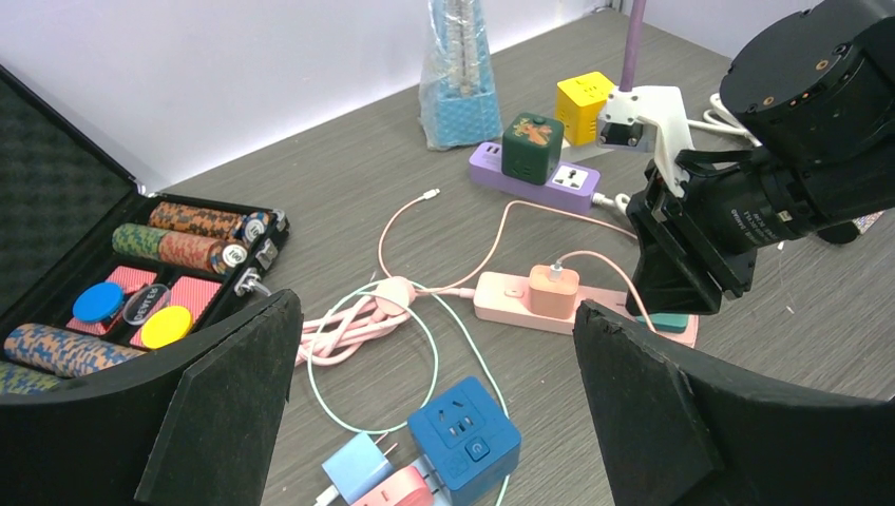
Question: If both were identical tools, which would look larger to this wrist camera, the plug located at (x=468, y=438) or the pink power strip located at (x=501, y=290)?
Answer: The plug

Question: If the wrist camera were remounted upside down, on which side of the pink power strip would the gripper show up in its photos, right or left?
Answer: Right

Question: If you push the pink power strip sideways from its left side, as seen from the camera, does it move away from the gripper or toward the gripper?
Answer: Away from the gripper

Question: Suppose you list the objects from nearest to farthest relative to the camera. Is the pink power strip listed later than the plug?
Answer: Yes

